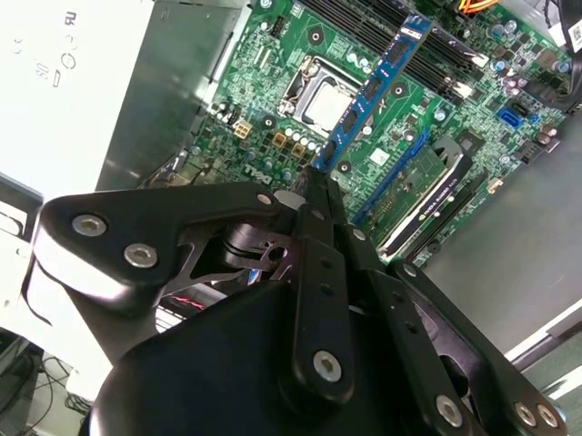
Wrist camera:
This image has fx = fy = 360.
Looking at the surface at (426, 176) and the surface at (52, 73), the one further back is the surface at (426, 176).
The picture puts the surface at (280, 54) at a depth of 27 cm.
Seen from the camera, the surface at (406, 113) lies at a depth of 28 cm.
The range from the camera to the surface at (195, 24) is 20 cm.
Of the surface at (45, 400) and the surface at (206, 75), the more remote from the camera is the surface at (45, 400).
